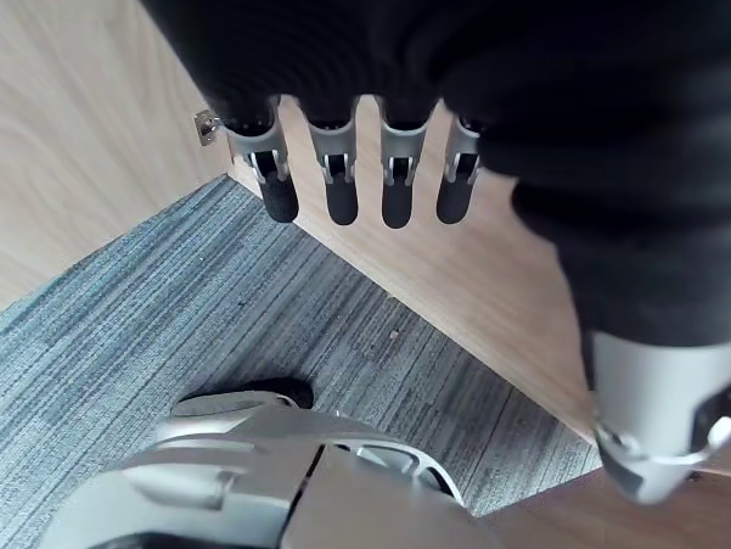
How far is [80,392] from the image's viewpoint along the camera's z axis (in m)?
0.522

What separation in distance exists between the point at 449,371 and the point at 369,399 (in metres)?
0.150

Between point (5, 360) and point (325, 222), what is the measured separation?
1.546ft

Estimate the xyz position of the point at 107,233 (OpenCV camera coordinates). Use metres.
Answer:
(-0.340, -0.054, 0.515)

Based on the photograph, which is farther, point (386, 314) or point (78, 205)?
point (386, 314)

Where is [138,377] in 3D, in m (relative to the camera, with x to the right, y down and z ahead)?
(-0.320, 0.147, 0.540)

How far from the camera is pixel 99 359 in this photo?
53.8 centimetres

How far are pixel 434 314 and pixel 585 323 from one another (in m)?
0.584

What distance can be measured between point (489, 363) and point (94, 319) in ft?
2.044

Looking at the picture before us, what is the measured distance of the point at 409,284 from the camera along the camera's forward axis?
24.04 inches

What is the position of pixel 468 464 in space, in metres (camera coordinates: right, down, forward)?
(0.171, 0.312, 0.595)

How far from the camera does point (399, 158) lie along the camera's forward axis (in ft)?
0.464

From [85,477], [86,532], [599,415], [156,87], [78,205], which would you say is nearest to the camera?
[599,415]

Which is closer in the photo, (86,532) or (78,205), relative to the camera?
(86,532)

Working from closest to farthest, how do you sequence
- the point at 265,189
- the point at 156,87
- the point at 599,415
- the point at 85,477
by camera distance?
the point at 599,415, the point at 265,189, the point at 156,87, the point at 85,477

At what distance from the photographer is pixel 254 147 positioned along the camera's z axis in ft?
0.397

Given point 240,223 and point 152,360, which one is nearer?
point 152,360

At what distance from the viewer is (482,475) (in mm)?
595

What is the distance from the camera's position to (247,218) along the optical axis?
0.644 m

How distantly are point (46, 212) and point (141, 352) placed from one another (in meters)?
0.224

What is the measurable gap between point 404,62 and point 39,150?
43.5 centimetres

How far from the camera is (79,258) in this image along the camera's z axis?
20.36 inches

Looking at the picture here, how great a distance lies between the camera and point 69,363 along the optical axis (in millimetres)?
529
